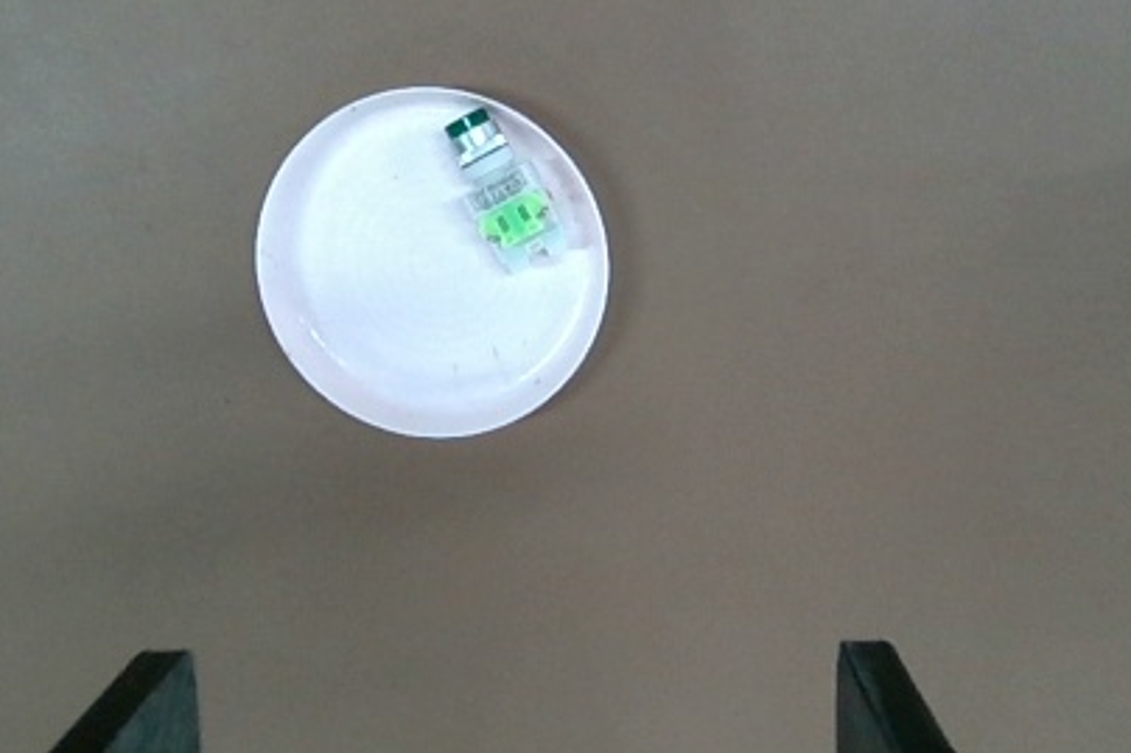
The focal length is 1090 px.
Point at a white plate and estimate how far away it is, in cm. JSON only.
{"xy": [396, 309], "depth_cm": 58.1}
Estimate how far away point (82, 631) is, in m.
0.631
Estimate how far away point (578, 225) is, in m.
0.558
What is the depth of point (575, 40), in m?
0.552
